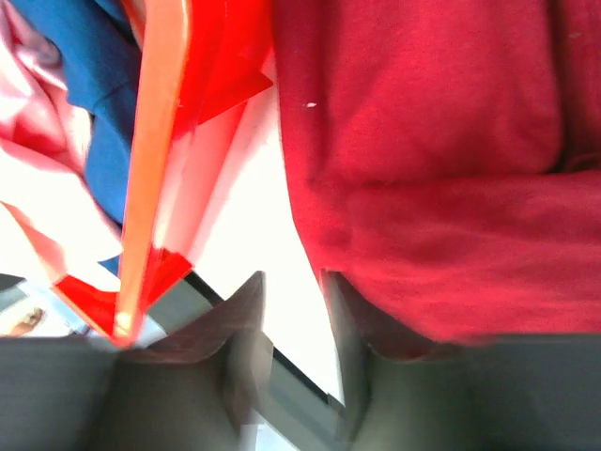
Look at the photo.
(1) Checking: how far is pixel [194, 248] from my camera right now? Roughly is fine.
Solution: about 0.28m
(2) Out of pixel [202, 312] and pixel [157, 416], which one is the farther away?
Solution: pixel [202, 312]
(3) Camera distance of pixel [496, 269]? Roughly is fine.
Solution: about 0.16m
